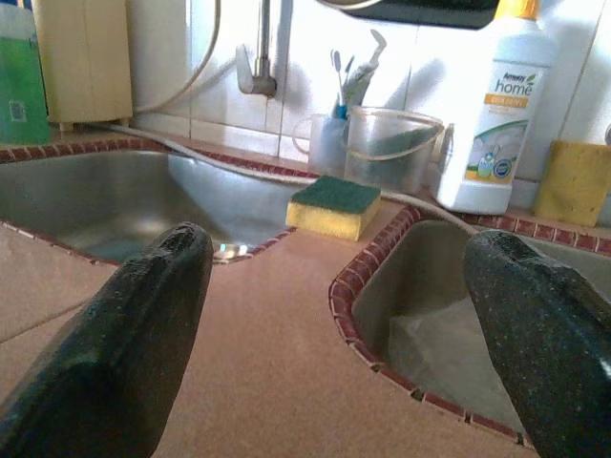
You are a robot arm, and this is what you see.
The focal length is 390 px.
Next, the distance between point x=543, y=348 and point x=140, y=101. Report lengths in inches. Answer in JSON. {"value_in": 31.2}
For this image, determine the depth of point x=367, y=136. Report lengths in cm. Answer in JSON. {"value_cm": 44.5}
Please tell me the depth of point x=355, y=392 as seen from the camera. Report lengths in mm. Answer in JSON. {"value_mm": 161}
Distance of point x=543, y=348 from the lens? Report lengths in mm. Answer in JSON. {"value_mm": 69}
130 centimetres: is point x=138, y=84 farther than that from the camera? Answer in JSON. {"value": false}
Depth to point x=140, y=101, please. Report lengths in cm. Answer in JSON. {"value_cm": 72.7}
